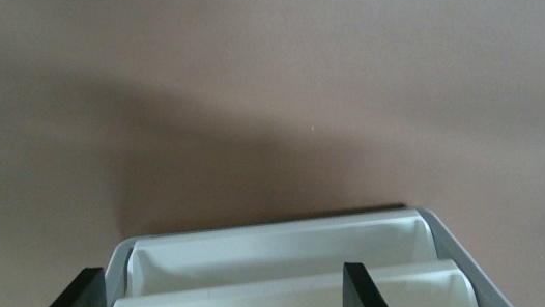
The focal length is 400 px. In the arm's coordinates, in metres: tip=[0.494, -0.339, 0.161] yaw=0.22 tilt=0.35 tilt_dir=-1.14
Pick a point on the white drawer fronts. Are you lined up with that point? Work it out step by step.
White drawer fronts: at (281, 303)
Spot straight below the gripper: (222, 112)
Offset right in the picture ≈ 0.036 m
Offset up in the picture ≈ -0.110 m
Picture right, in the arm's axes = (cos(yaw), sin(yaw)) = (cos(0.22), sin(0.22)) = (0.976, 0.218)
Picture up, in the arm's axes = (-sin(yaw), cos(yaw)) = (-0.218, 0.976)
Move = offset right · picture right + offset up · picture up = 0.036 · (0.976, 0.218) + (-0.110) · (-0.218, 0.976) = (0.059, -0.100) m
Target = tip + move = (0.494, -0.339) + (0.059, -0.100) = (0.553, -0.439) m
Length of the move = √(0.059² + (-0.100)²) = 0.116 m
Lined up (within 0.02 m)? 0.116 ≥ 0.02, so no
